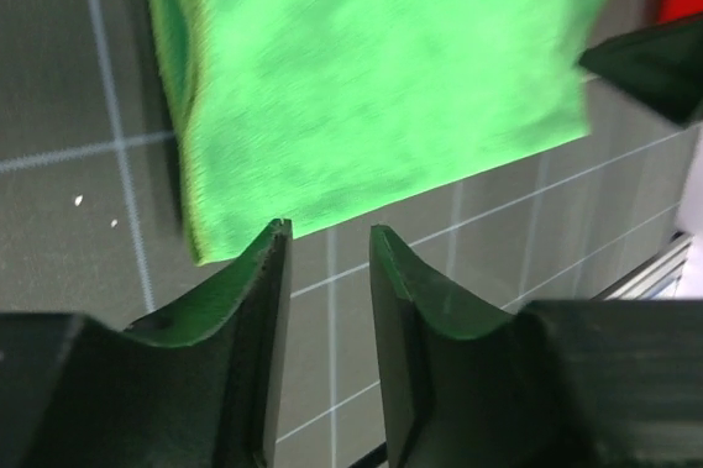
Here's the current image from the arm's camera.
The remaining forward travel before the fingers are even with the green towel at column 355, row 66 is four inches.
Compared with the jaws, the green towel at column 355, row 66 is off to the right.
